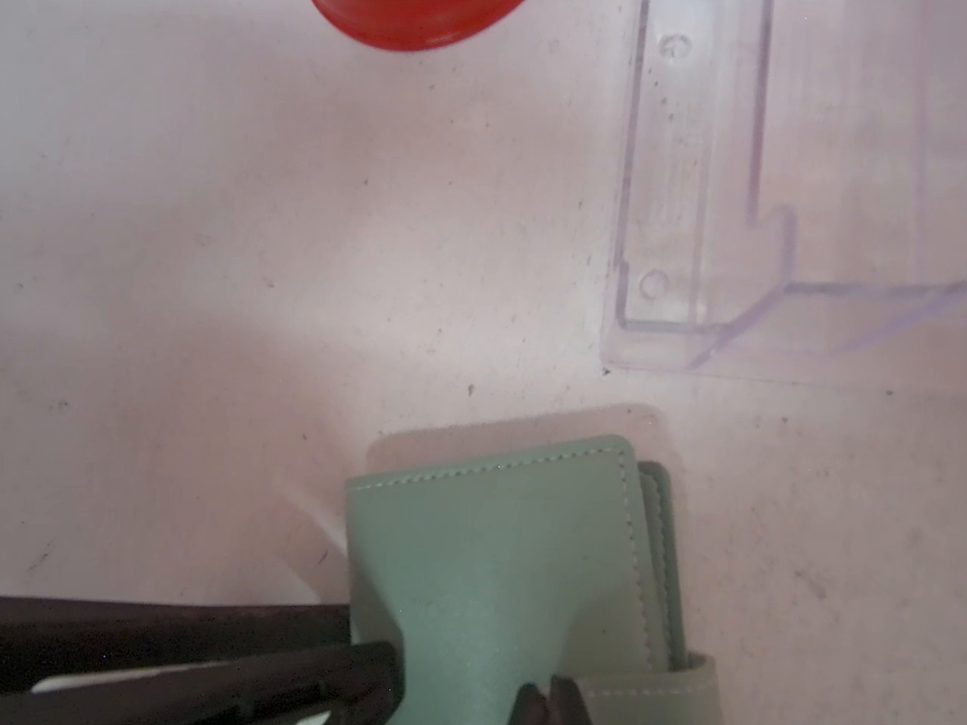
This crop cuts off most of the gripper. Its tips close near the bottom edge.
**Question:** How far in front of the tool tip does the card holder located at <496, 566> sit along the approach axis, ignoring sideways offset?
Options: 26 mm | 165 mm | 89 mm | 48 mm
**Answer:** 26 mm

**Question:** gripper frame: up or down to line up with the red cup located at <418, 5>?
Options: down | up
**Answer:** up

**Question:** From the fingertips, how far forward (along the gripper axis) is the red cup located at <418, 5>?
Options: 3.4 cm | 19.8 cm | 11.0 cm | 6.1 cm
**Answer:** 11.0 cm

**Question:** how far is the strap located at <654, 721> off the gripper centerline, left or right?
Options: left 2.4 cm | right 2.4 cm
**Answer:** right 2.4 cm

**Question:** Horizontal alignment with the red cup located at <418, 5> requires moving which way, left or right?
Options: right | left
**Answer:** left

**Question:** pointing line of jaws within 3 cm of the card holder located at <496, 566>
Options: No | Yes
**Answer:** Yes

